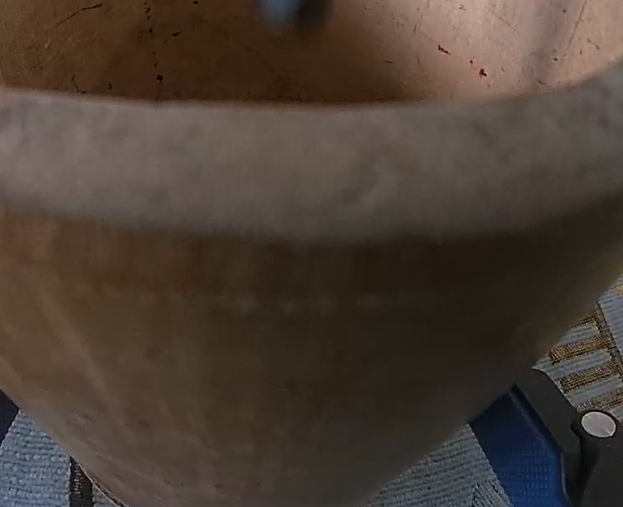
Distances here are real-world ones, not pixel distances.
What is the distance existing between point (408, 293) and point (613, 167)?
0.69 inches

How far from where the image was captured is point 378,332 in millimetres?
34

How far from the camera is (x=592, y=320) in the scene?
16.6 cm

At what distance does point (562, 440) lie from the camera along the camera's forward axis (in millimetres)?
76

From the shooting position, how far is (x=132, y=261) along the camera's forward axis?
0.091 ft

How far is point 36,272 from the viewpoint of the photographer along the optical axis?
0.094 ft

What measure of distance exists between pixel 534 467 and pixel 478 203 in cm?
7.0

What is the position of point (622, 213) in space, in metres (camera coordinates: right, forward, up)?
(0.023, 0.033, 0.002)

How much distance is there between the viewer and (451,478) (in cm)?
13.0

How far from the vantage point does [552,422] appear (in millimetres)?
81

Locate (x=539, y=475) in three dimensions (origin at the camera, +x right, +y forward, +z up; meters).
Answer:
(0.039, 0.076, -0.038)

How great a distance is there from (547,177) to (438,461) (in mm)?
121

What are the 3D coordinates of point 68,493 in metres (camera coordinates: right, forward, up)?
(-0.058, 0.111, -0.064)

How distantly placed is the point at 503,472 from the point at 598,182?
7.5 cm

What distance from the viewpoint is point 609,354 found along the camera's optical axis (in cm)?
15.9

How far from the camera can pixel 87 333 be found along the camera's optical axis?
0.034 m
